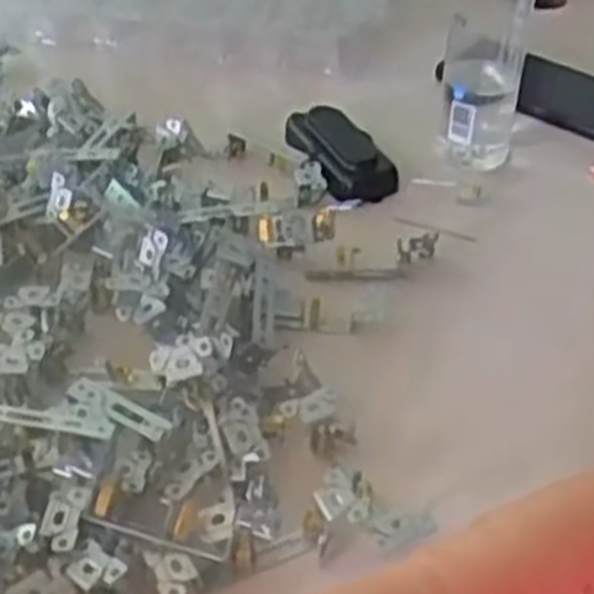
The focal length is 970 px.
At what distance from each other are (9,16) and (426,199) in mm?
435

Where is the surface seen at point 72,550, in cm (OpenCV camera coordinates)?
(-10.3, 11.6, 45.1)

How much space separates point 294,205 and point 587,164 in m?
0.24

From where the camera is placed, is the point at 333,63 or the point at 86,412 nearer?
the point at 86,412

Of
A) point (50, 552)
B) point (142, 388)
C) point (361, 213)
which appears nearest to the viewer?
point (50, 552)

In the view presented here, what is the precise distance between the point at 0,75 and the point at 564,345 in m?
0.52

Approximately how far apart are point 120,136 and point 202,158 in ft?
0.22

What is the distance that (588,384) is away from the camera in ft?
1.95

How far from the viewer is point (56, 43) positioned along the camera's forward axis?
2.952 ft

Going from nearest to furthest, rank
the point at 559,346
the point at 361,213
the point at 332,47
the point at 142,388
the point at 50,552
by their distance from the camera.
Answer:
the point at 50,552 → the point at 142,388 → the point at 559,346 → the point at 361,213 → the point at 332,47

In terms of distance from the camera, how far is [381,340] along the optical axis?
0.59 m

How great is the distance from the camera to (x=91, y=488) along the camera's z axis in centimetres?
46.2

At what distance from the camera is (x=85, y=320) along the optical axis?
0.61 m

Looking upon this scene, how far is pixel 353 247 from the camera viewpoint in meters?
0.66

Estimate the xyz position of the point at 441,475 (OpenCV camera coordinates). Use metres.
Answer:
(0.080, 0.098, 0.537)

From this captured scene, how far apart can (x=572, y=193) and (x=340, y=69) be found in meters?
0.24

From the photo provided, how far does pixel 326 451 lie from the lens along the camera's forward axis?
0.53 metres

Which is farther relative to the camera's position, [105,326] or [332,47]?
[332,47]

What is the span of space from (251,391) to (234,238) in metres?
0.09

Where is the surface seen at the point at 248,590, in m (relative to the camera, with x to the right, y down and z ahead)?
(-0.023, 0.140, 0.470)

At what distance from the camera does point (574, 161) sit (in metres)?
0.76

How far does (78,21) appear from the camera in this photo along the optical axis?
87.8 cm

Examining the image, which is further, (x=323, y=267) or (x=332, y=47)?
(x=332, y=47)
